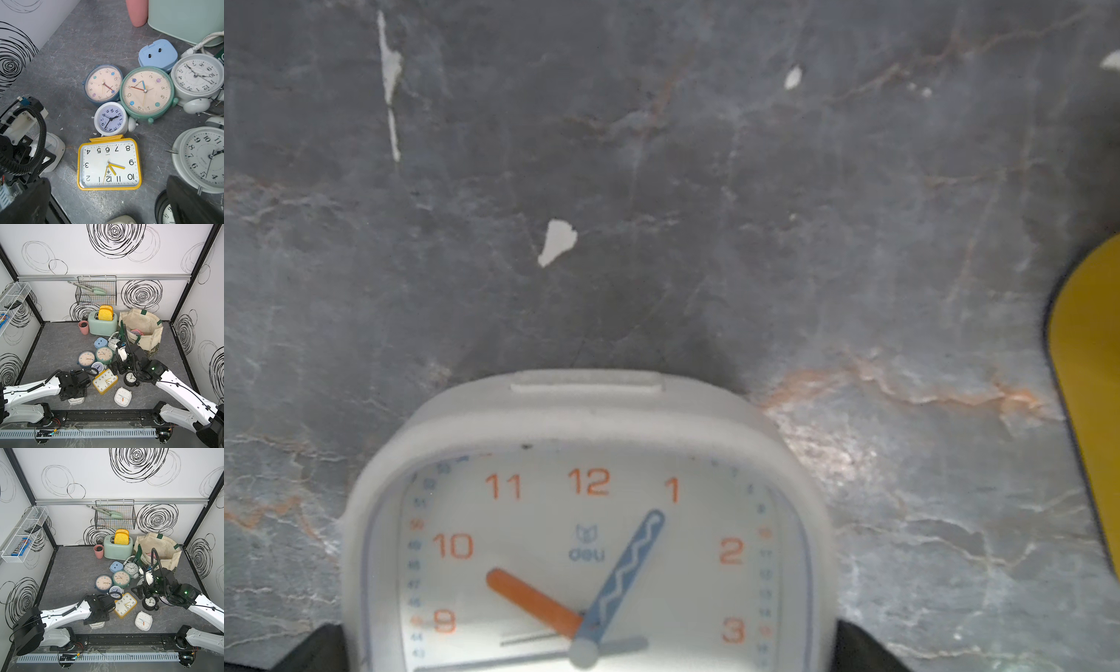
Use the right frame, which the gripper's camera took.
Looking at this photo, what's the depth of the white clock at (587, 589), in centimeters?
Around 8.9 centimeters.
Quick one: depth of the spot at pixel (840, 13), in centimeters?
Looks like 10.2 centimeters.
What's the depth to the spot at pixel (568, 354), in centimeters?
About 11.3 centimeters from the camera.
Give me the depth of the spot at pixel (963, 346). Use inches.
That's 4.8 inches.
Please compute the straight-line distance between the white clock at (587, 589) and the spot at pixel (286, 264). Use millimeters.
Straight line: 93 millimeters.
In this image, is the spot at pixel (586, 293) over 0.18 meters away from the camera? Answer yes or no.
no
